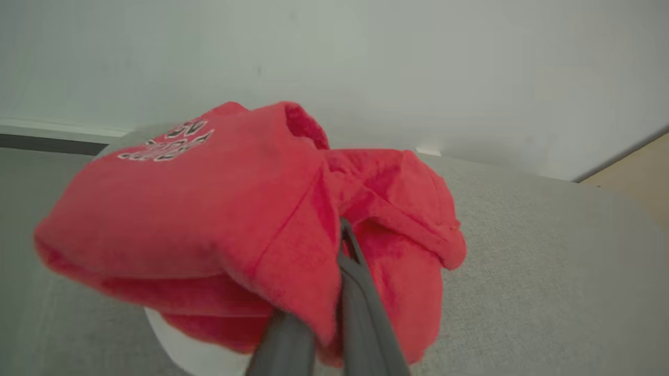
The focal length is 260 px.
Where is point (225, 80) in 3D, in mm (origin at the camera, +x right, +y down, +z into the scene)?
(-157, -187, 368)

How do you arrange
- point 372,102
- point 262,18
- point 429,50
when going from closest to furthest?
point 262,18 → point 429,50 → point 372,102

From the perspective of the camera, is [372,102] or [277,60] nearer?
[277,60]

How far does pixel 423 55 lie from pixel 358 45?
10.0 centimetres

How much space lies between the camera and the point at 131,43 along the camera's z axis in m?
0.309

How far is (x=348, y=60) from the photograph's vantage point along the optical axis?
1.203 feet

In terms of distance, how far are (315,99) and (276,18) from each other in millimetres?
127

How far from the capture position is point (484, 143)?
1.792 ft

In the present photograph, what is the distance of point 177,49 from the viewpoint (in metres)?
0.324

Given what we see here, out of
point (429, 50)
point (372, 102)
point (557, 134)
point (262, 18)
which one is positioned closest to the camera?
point (262, 18)

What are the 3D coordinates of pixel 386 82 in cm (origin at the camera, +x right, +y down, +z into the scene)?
(8.4, -20.1, 40.3)

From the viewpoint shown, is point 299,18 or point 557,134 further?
point 557,134

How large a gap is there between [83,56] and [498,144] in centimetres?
72.7

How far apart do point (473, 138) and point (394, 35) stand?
0.293 metres

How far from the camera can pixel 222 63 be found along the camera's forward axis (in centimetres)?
34.8

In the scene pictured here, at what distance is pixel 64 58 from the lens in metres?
0.308

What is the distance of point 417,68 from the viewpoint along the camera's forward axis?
1.276 ft

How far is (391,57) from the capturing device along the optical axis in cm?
36.9

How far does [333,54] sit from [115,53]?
28.4 centimetres

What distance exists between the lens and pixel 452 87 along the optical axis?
0.424 metres

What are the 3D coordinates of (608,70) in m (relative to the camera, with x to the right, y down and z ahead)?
(0.479, -0.241, 0.412)

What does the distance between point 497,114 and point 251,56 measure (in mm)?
448
